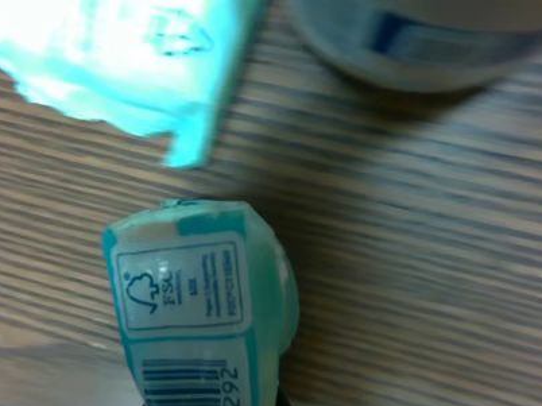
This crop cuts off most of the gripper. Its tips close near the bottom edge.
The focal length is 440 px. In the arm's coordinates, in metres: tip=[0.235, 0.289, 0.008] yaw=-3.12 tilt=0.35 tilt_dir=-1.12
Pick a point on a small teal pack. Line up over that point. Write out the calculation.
Small teal pack: at (198, 265)
Spot straight below the gripper: (231, 401)
Offset right in the image: about 0.001 m
Offset up in the image: about 0.035 m
Image right, in the arm's axes = (cos(yaw), sin(yaw)) = (cos(-3.12), sin(-3.12)) = (-1.000, -0.022)
Image up, in the arm's axes = (-sin(yaw), cos(yaw)) = (0.022, -1.000)
Move = offset right * image right + offset up * image up = 0.001 * (-1.000, -0.022) + 0.035 * (0.022, -1.000) = (0.000, -0.035) m
New position = tip + move = (0.235, 0.289) + (0.000, -0.035) = (0.235, 0.254) m
Length of the move = sqrt(0.000^2 + (-0.035)^2) = 0.035 m
Lined up before the move (within 0.02 m)? 0.035 >= 0.02, so no
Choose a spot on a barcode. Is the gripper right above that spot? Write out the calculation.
Barcode: at (189, 385)
Spot straight below the gripper: (231, 401)
Offset right in the image: about -0.001 m
Offset up in the image: about 0.017 m
Image right, in the arm's axes = (cos(yaw), sin(yaw)) = (cos(-3.12), sin(-3.12)) = (-1.000, -0.022)
Image up, in the arm's axes = (-sin(yaw), cos(yaw)) = (0.022, -1.000)
Move = offset right * image right + offset up * image up = -0.001 * (-1.000, -0.022) + 0.017 * (0.022, -1.000) = (0.001, -0.017) m
New position = tip + move = (0.235, 0.289) + (0.001, -0.017) = (0.236, 0.272) m
Length of the move = sqrt(0.001^2 + (-0.017)^2) = 0.017 m
Lined up (within 0.02 m)? 0.017 < 0.02, so yes
